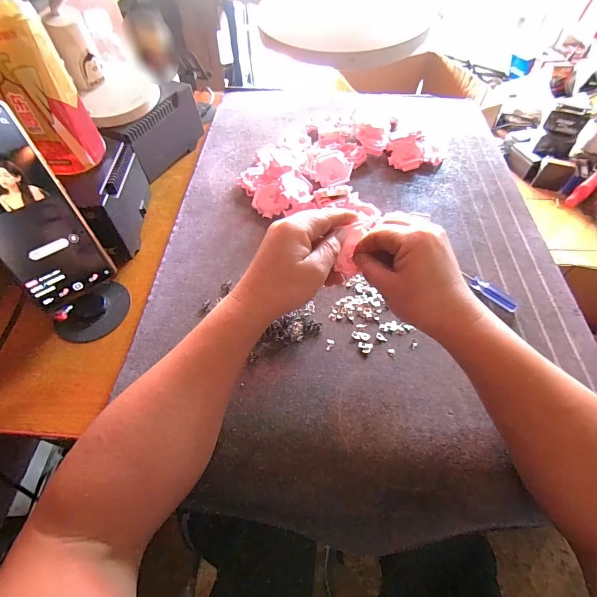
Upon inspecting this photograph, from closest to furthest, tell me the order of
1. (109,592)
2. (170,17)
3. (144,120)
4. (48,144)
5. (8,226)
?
(109,592), (8,226), (48,144), (144,120), (170,17)

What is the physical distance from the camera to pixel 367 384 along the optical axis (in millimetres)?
332

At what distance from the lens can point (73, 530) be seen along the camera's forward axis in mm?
220

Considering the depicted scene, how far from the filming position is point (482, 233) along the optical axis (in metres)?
0.454

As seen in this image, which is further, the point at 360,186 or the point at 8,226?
the point at 360,186

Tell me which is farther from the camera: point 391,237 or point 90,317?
point 90,317

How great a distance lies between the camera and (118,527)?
0.234 m

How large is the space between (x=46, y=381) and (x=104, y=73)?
0.431 metres

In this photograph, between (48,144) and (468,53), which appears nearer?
(48,144)

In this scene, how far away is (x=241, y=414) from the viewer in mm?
315

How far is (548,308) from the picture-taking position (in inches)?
15.26

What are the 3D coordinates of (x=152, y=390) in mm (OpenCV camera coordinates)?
(-111, 71, 256)

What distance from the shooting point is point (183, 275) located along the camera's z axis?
1.348 ft

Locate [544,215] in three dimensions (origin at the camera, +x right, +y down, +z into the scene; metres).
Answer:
(1.059, -0.357, 1.435)

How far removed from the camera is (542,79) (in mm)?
1689

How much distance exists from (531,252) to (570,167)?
1419mm

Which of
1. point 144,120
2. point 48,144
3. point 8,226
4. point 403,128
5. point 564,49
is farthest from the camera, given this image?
point 564,49

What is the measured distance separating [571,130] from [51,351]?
1.930 m

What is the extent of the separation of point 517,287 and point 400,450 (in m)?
0.252

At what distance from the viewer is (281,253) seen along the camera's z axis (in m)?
0.277

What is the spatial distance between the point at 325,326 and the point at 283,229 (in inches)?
5.20

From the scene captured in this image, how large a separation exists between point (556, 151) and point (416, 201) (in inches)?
56.68

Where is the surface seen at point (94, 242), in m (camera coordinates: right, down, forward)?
(-0.201, -0.055, 0.328)
